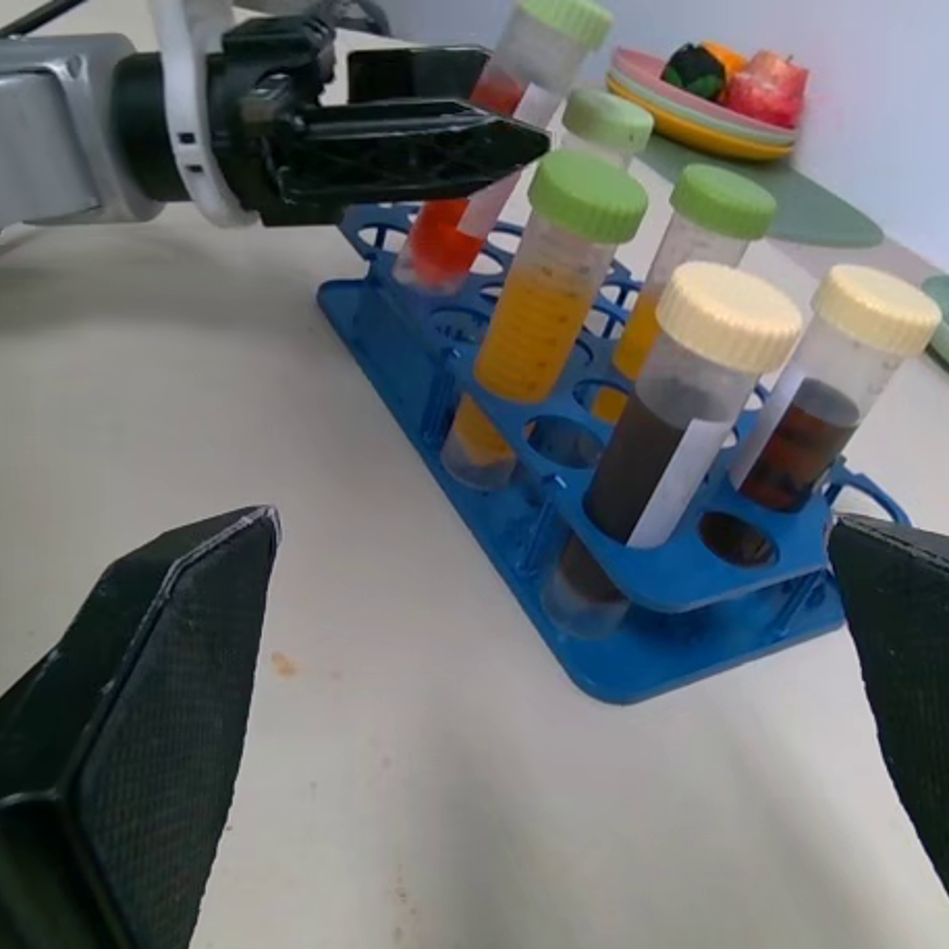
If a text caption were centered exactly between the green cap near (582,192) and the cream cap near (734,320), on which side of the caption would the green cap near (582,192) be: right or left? Left.
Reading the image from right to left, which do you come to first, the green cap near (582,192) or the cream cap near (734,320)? The cream cap.
